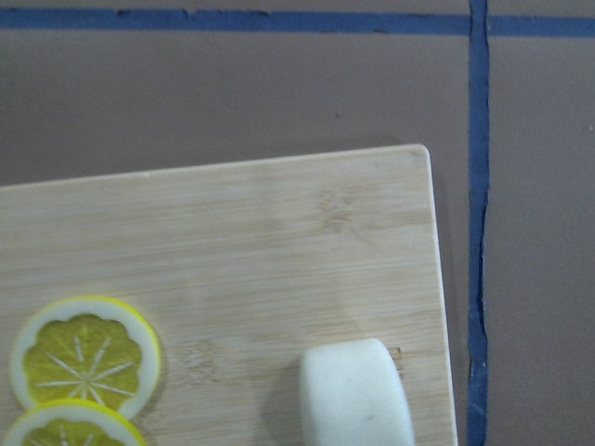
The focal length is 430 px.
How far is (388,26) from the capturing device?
197 mm

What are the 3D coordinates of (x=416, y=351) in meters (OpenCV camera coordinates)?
(0.052, 0.056, 0.191)

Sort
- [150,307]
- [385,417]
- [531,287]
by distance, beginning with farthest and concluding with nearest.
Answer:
[531,287]
[150,307]
[385,417]

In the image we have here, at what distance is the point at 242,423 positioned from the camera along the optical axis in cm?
18.6

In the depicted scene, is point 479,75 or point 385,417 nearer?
point 385,417

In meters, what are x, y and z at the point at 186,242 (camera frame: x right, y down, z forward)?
(-0.047, 0.007, 0.184)

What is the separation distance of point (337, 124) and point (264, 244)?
0.064 m

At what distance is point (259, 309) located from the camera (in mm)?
186

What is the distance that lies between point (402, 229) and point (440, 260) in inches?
1.05

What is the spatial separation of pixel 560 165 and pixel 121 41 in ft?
0.684

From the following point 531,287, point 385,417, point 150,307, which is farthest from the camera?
point 531,287

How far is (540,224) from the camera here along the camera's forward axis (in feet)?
0.668

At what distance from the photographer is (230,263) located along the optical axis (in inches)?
7.29

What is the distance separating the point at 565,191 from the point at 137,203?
0.196 meters

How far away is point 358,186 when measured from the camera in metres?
0.188

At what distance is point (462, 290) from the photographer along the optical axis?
0.660 ft

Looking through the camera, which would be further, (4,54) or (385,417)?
(4,54)

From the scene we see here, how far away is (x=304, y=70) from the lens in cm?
19.5

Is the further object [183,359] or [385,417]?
[183,359]

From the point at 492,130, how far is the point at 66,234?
19.4 centimetres

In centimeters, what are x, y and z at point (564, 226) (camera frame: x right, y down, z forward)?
(12.6, 0.0, 20.4)

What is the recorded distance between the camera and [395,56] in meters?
0.197

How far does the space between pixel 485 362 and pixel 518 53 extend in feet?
0.477
